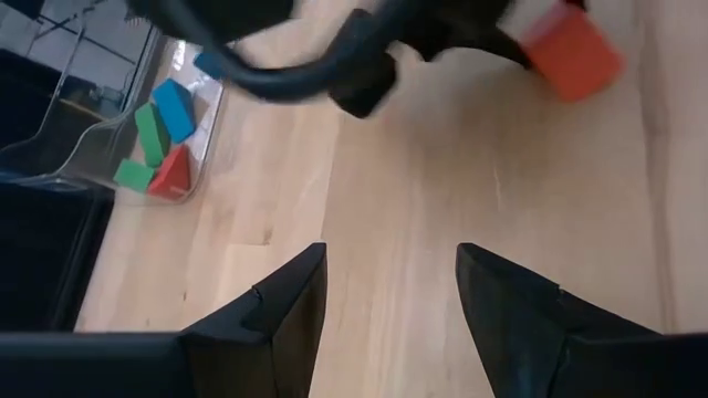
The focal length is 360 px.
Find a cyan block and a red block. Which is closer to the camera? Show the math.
Cyan block: pixel (170, 94), depth: about 37.7 cm
Red block: pixel (168, 187), depth: about 33.1 cm
Compare the depths: 33.1 < 37.7
Closer to the camera: red block
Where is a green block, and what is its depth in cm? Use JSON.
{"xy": [153, 134], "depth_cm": 38.4}
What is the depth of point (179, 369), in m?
0.035
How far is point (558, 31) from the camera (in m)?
0.182
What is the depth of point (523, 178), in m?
0.200
